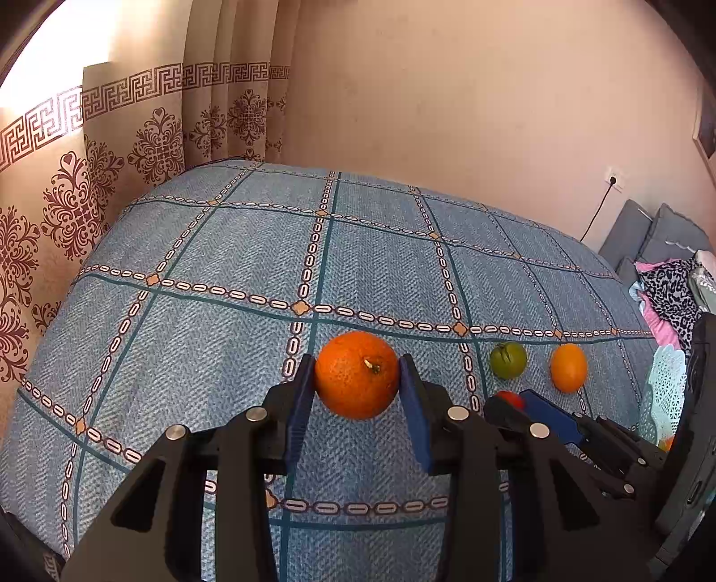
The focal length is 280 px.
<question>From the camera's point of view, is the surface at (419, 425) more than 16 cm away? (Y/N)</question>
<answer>N.</answer>
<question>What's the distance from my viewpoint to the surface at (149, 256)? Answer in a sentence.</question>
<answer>The surface at (149, 256) sits about 19 cm away.</answer>
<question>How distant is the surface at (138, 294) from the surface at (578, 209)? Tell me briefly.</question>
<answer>Around 156 cm, point to point.</answer>
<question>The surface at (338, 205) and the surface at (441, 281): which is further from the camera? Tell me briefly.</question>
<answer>Probably the surface at (338, 205).</answer>
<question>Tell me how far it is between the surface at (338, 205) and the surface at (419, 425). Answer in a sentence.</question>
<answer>It comes to 27 cm.</answer>
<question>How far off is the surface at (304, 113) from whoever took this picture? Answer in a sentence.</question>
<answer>The camera is 84 cm from the surface at (304, 113).</answer>
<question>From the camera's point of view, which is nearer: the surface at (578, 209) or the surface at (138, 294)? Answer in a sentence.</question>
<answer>The surface at (138, 294) is the nearer one.</answer>
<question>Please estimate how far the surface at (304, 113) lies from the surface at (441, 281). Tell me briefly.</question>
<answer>Straight line: 92 cm.</answer>
